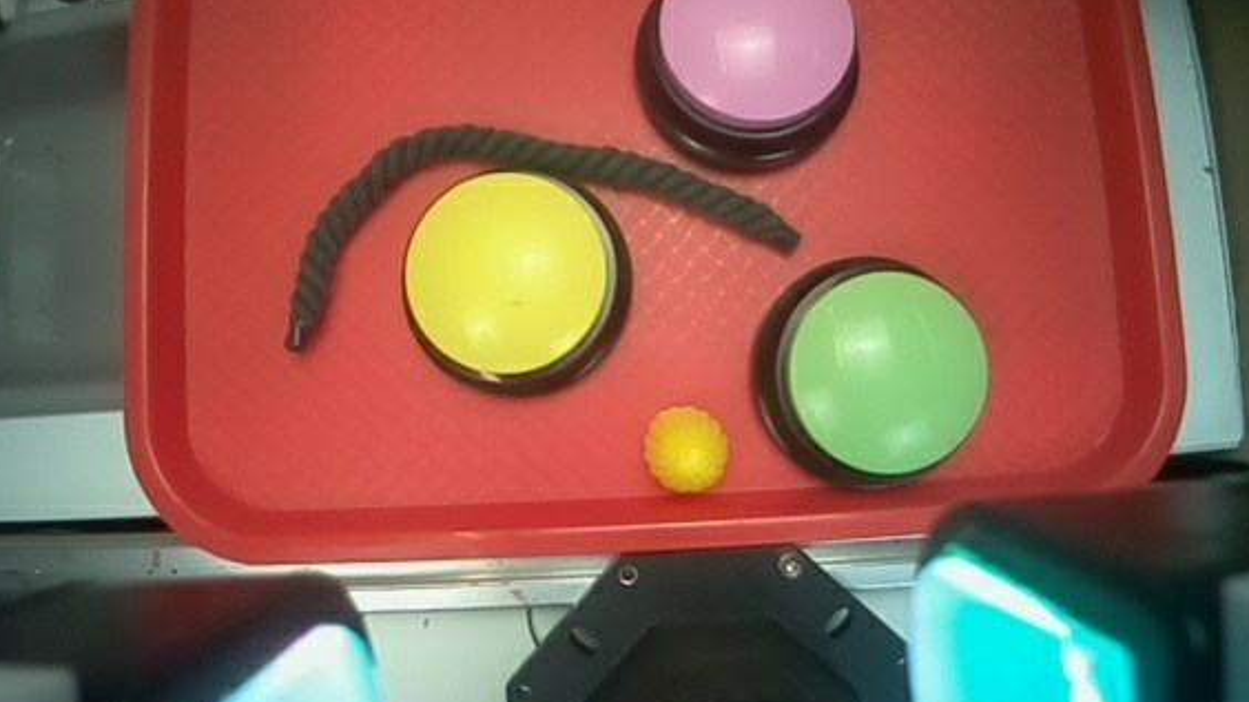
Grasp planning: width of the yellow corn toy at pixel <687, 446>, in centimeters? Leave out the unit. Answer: 3.0
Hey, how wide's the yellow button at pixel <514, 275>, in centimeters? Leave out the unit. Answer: 7.2
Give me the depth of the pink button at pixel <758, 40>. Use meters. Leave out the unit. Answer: 0.262
